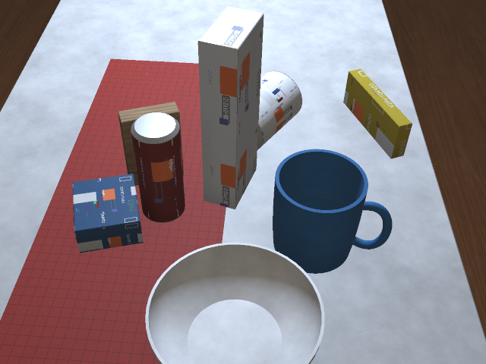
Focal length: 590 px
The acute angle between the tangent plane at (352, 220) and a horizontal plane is 89°.
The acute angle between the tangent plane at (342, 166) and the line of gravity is 0°.
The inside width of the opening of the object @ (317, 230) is 9 centimeters.
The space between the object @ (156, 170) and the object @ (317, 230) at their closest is 11 centimeters.
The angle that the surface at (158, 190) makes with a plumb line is 0°.
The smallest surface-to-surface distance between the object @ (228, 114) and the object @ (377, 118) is 18 centimeters.
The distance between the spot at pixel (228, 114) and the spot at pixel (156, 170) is 10 centimeters.
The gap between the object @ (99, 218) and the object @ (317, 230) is 15 centimeters.
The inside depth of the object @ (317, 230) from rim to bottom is 10 centimeters.
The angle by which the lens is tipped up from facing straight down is 46°.
